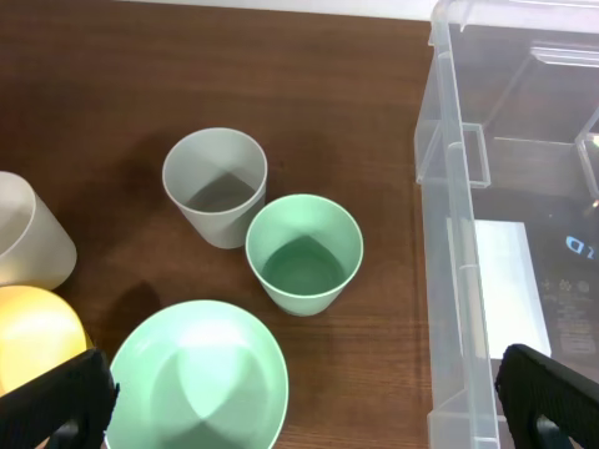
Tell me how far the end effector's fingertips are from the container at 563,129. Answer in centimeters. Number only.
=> 42.4
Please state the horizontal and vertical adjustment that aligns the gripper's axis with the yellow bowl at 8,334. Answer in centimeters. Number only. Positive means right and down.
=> (-23.5, 14.2)
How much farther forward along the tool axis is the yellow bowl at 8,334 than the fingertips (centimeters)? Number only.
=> 17.2
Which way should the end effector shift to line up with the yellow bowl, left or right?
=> left
